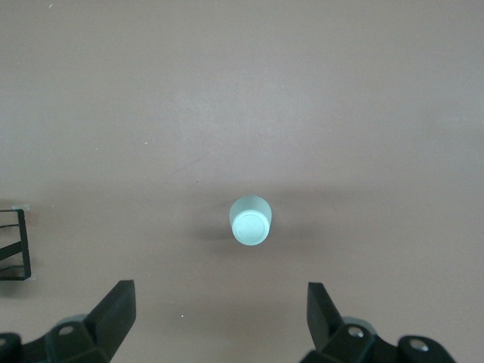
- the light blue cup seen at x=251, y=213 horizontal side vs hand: Right.
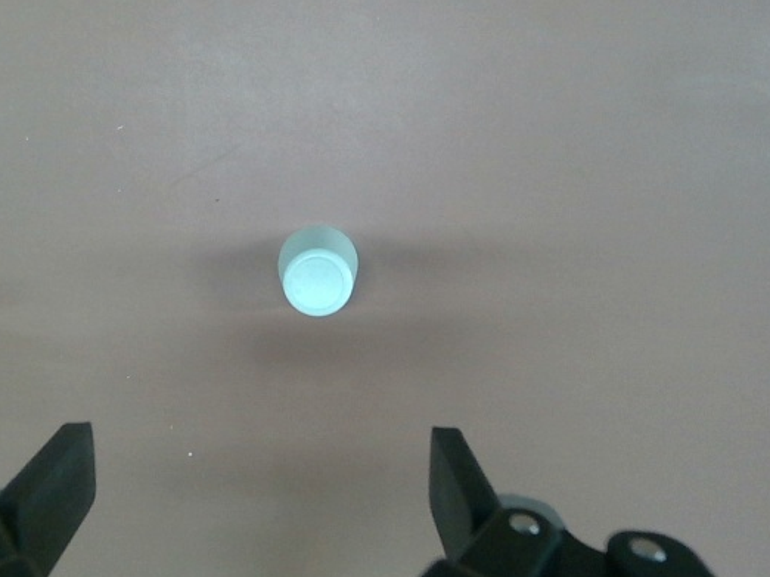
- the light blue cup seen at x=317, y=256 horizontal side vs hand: Right.
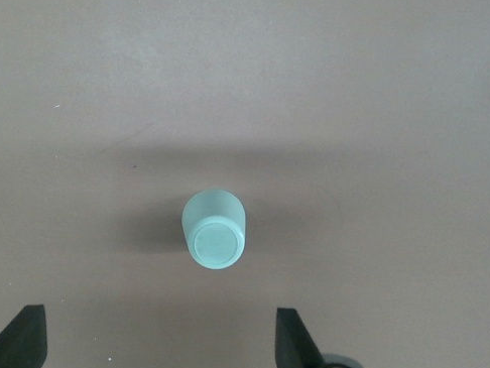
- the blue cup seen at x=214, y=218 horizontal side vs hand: Right.
